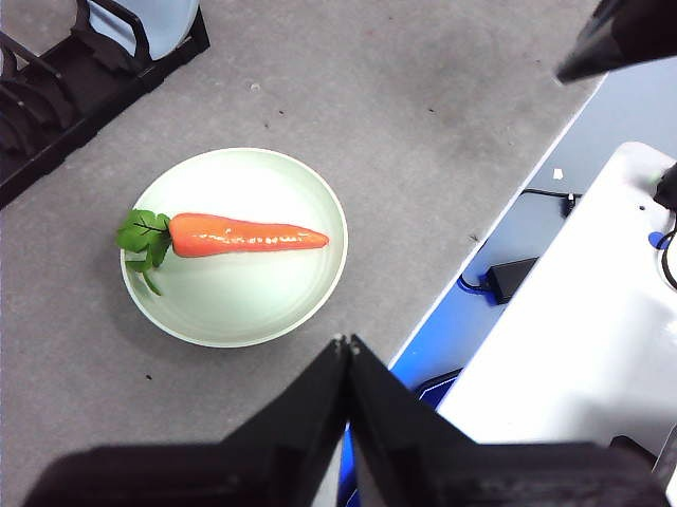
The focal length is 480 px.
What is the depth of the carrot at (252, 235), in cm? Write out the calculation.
Physical size: about 13.5 cm
Opposite edges: (170, 235), (324, 235)
Size in the image = 324 - 170 = 154 px
Distance = focal length * physical size / size in the image = 480 * 13.5 / 154 = 42.1 cm
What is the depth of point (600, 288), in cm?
44.3
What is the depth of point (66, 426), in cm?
38.6
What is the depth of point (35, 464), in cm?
37.3
